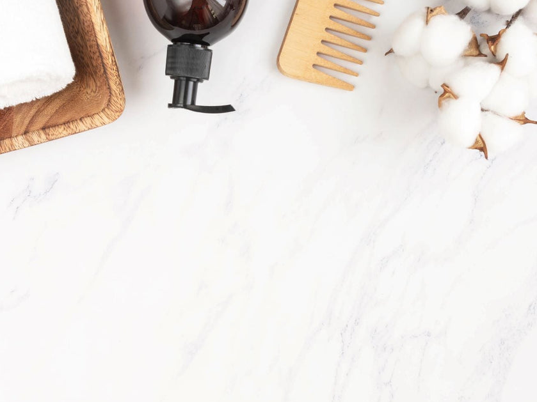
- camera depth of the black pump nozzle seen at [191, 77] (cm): 46.9
